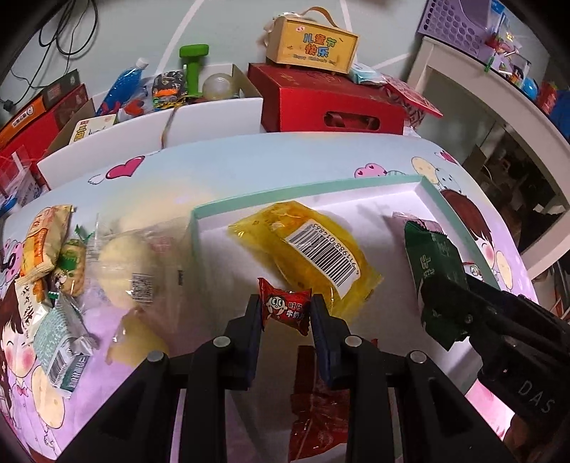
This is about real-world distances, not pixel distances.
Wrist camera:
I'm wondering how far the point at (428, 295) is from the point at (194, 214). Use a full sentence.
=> The straight-line distance between the point at (194, 214) and the point at (428, 295) is 17.3 centimetres.
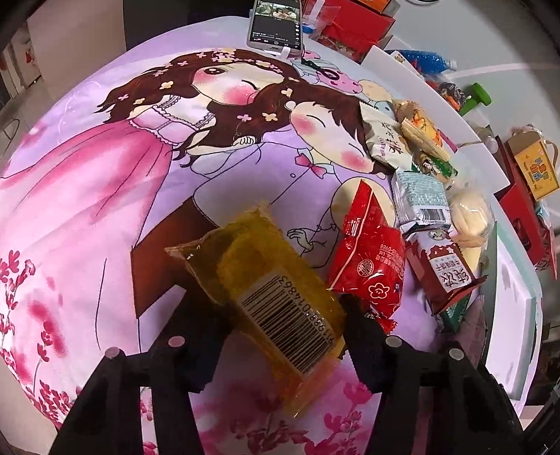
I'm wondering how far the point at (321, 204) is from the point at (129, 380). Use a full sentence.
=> The straight-line distance between the point at (129, 380) and the point at (321, 204) is 15.7 centimetres.
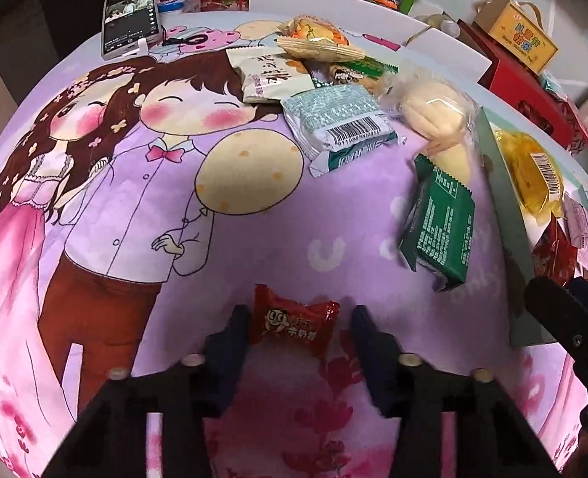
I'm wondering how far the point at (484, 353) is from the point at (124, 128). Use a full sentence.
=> The straight-line distance between the point at (124, 128) and the point at (484, 353) is 30.0 centimetres.
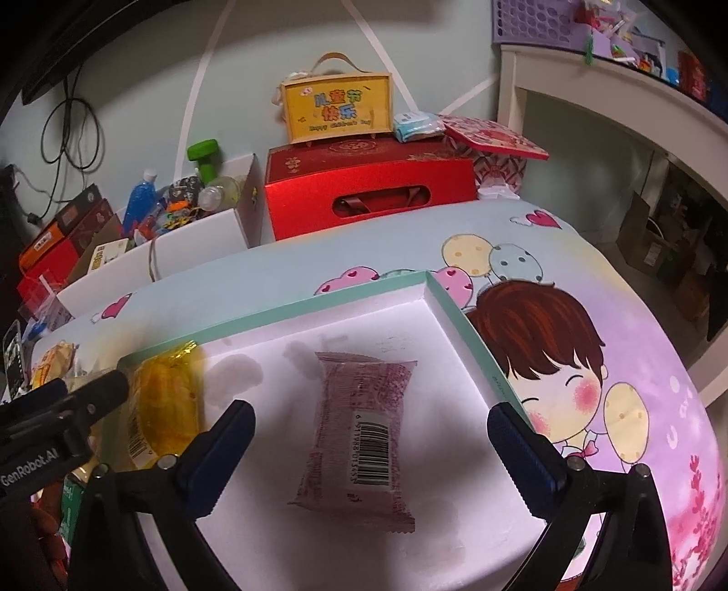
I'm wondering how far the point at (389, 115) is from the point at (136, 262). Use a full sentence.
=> The straight-line distance between the point at (136, 262) and the point at (389, 115) is 50.2 centimetres.
